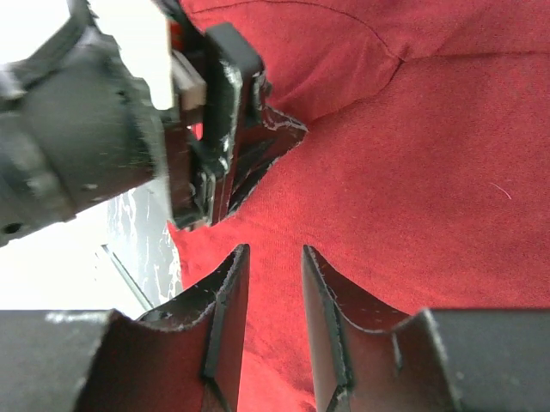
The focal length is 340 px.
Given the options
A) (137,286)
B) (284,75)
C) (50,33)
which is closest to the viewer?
(50,33)

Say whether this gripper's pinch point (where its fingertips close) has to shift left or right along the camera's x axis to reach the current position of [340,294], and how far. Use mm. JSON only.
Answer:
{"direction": "right", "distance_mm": 19}

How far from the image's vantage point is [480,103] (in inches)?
5.87

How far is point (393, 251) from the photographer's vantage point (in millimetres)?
189

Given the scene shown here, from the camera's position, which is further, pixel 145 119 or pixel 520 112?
pixel 520 112

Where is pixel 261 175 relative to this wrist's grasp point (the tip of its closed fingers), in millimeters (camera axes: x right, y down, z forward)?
(-8, -39, 44)

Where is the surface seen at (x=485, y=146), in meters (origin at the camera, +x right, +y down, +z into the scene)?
(0.093, -0.029, 0.150)

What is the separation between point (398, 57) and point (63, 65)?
5.90 inches

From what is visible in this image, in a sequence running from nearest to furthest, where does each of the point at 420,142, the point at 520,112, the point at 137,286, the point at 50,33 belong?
the point at 50,33 → the point at 520,112 → the point at 420,142 → the point at 137,286

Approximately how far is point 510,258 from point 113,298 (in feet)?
1.927

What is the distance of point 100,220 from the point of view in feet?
1.936

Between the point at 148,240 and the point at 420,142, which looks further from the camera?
the point at 148,240

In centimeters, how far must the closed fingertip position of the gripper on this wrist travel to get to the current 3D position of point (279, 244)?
10.7

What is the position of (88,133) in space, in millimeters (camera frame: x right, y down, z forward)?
(-61, -25, 108)

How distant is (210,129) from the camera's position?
127mm

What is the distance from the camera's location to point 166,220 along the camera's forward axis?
395mm

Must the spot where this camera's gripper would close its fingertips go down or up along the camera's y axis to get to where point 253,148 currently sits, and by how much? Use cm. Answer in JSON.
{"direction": "up", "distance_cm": 5.0}

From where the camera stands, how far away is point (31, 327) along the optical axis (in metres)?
0.033

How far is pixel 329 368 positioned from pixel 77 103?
4.17 inches

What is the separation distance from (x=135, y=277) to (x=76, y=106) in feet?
1.420

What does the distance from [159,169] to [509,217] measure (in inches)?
5.87

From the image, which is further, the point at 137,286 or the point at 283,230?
the point at 137,286

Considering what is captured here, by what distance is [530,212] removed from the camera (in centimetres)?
14.1

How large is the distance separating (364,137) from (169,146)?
4.73 inches

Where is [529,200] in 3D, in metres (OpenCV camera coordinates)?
(0.106, -0.004, 0.140)

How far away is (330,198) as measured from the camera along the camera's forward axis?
21.7 centimetres

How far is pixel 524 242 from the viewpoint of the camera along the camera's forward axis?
0.143 m
